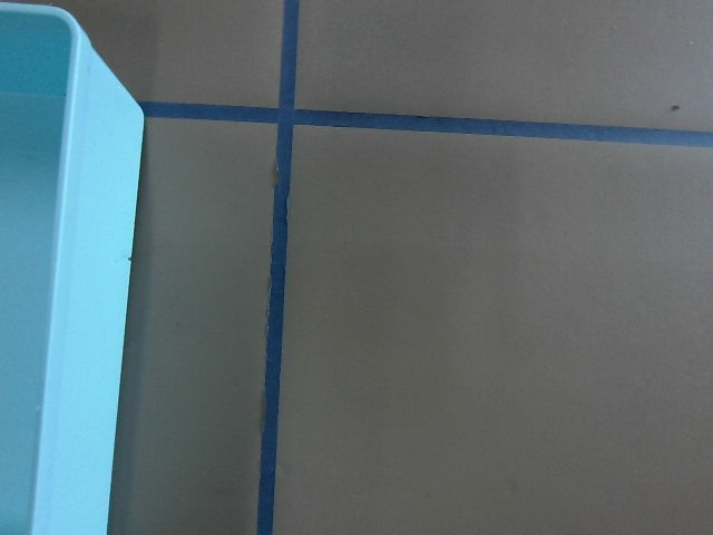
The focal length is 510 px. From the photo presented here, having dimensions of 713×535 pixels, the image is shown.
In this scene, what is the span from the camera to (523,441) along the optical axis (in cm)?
33.8

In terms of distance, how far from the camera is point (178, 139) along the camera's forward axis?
1.107 ft

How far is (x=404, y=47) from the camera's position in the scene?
344 millimetres

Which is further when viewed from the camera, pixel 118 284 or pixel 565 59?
pixel 565 59

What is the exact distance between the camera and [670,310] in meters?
0.343

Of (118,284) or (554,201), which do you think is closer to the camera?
(118,284)

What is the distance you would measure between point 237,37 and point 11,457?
1.008ft

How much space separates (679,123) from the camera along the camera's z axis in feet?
1.139

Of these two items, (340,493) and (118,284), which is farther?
(340,493)

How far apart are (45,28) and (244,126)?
0.404ft

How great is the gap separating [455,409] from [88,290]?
230 mm

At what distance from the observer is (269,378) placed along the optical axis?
0.335 metres

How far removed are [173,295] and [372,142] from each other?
0.541ft

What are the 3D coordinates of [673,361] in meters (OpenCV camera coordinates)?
(0.210, 0.064, 0.342)

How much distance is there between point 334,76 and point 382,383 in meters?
0.205

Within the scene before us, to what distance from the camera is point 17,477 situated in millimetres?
324

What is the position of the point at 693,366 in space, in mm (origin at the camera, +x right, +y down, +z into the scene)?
(224, 67, 342)

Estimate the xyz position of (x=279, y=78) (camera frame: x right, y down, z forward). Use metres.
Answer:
(-0.052, -0.124, 0.341)

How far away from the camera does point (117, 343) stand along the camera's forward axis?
318mm

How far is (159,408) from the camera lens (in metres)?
0.332

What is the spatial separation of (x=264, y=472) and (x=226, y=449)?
2.8 centimetres
